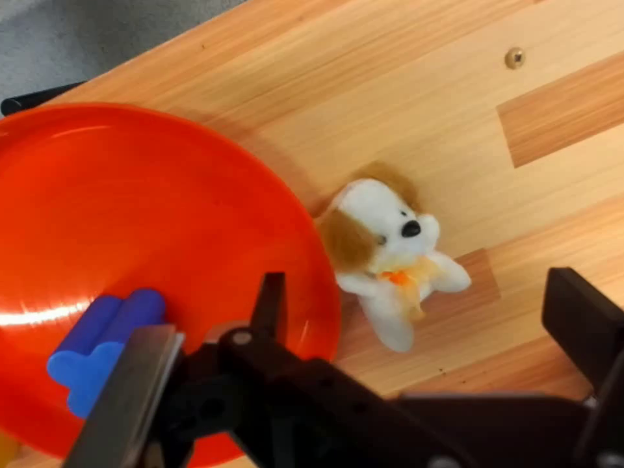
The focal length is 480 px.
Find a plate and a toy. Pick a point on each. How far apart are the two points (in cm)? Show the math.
Plate: at (148, 182), depth ≈ 21.5 cm
Toy: at (376, 260), depth ≈ 20.7 cm
Gap across the image ≈ 10.8 cm
Depth gap = 21.5 - 20.7 = 0.8 cm
Total distance = √(gap across the image² + depth gap²) = √(10.8² + 0.8²) = 10.8 cm
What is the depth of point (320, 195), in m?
0.222
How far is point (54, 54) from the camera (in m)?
0.733
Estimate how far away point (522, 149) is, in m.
0.216
